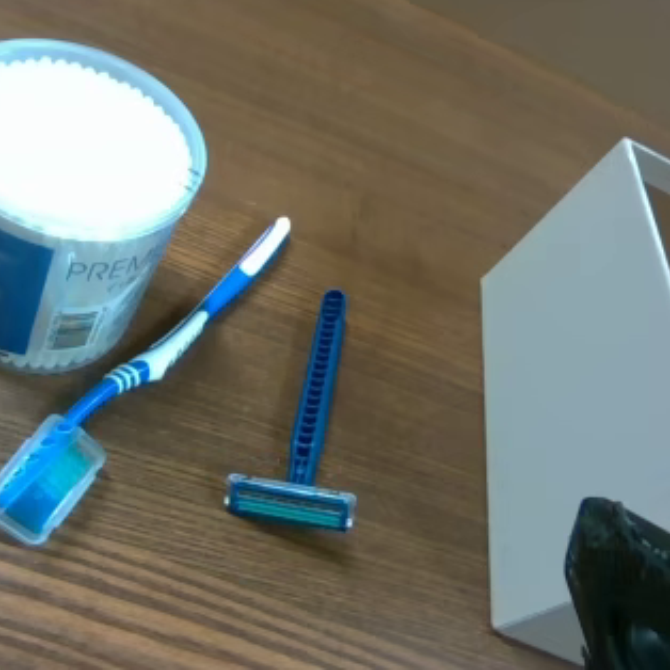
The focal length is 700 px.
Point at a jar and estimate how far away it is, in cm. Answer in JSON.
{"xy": [3, 276], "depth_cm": 20.1}
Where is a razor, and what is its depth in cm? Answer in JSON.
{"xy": [314, 387], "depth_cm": 27.6}
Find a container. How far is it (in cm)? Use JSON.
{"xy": [604, 415], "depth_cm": 24.0}
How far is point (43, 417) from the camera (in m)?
0.234
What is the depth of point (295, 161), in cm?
37.6
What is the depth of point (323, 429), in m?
0.264
